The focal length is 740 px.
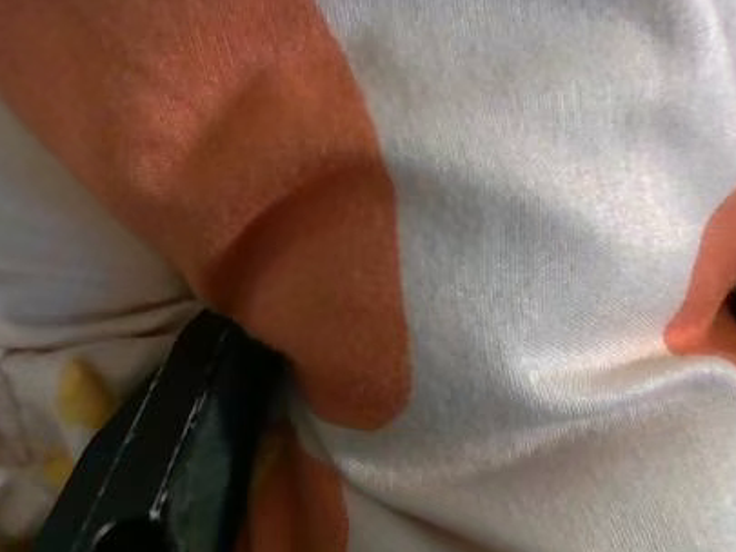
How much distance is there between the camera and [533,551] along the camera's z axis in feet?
0.232

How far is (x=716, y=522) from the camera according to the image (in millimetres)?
72

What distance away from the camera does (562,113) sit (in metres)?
0.067

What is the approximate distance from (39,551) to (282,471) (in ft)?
0.084

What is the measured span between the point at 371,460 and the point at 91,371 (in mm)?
40

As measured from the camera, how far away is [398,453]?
0.250 ft

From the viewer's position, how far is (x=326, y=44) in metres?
0.065

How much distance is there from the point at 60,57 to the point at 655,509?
69mm

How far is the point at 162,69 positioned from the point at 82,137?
0.011m

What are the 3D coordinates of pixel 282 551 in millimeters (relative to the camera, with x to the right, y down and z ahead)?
(-9, 30, 83)

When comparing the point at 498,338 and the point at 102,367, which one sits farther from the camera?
the point at 102,367

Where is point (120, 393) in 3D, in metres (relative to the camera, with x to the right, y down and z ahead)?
(-0.030, 0.014, 0.096)

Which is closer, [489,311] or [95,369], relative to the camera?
[489,311]

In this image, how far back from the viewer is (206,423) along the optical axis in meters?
0.078

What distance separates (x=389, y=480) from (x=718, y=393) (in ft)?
0.119

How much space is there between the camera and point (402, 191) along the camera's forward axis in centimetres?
6.6

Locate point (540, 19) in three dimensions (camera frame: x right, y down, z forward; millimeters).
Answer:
(16, -24, 67)

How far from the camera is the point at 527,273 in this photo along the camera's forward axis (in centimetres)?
6.8

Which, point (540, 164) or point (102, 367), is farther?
point (102, 367)

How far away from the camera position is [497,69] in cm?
6.7
